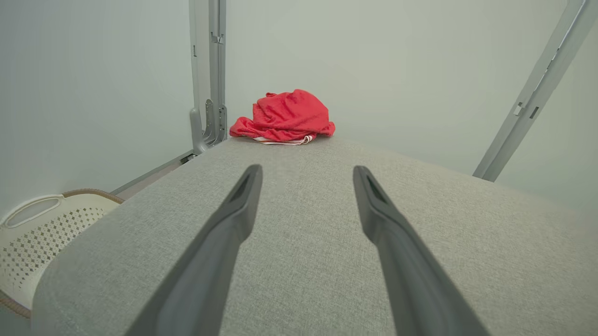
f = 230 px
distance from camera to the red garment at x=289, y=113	45.7 centimetres
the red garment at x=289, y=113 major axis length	18.9 centimetres
